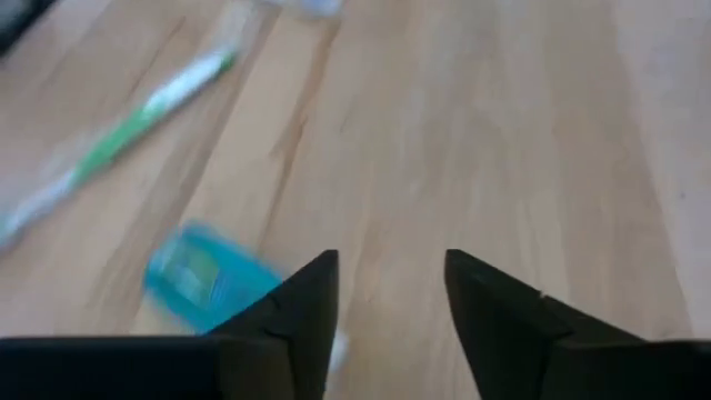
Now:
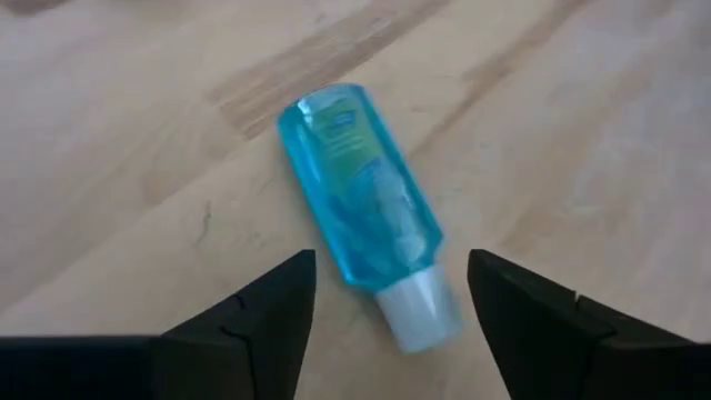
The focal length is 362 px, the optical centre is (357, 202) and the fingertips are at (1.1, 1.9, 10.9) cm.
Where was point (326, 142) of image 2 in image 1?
[178, 288]
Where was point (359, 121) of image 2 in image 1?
[193, 261]
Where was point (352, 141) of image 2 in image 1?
[193, 280]
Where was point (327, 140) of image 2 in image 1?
[178, 286]
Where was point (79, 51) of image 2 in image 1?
out of view
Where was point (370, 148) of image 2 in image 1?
[211, 271]
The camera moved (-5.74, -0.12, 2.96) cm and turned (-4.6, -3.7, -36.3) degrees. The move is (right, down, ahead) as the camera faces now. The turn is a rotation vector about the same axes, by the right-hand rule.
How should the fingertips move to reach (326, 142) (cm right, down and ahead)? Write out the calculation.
Match in image 1: (178, 288)
Lens distortion: small
Without the rotation = (178, 288) rotated by (4.6, 3.7, 36.3) degrees = (199, 147)
Disparity in x = 199 - 326 = -127 px
Pixels from centre = 199 - 357 = -158 px
Depth = (focal length * move right - pixels from centre * move ahead) / disparity = (362 * (-5.74) - (-158) * 2.96) / (-127) = (-2077.88 - (-467.68)) / (-127) = -1610.2 / (-127) = 12.7 cm
Right of the camera = (x - centre x) * depth / focal length = (326 - 357) * 12.7 / 362 = -1.1 cm
Down from the camera = (y - centre y) * depth / focal length = (142 - 202) * 12.7 / 362 = -2.1 cm
From the fingertips = (right, down, depth) - fingertips = (-1.1, -2.1, 12.7) - (1.1, 1.9, 10.9) = (-2.2, -4.0, 1.8) cm
Between the fingers? no
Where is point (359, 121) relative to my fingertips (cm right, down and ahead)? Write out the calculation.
Match in image 1: (193, 261)
Lens distortion: small
Without the rotation = (193, 261) rotated by (4.6, 3.7, 36.3) degrees = (225, 134)
Disparity in x = 225 - 359 = -134 px
Pixels from centre = 225 - 357 = -132 px
Depth = (focal length * move right - pixels from centre * move ahead) / disparity = (362 * (-5.74) - (-132) * 2.96) / (-134) = (-2077.88 - (-390.72)) / (-134) = -1687.16 / (-134) = 12.6 cm
Right of the camera = (x - centre x) * depth / focal length = (359 - 357) * 12.6 / 362 = 0.1 cm
Down from the camera = (y - centre y) * depth / focal length = (121 - 202) * 12.6 / 362 = -2.8 cm
From the fingertips = (right, down, depth) - fingertips = (0.1, -2.8, 12.6) - (1.1, 1.9, 10.9) = (-1.0, -4.7, 1.7) cm
Between the fingers? no
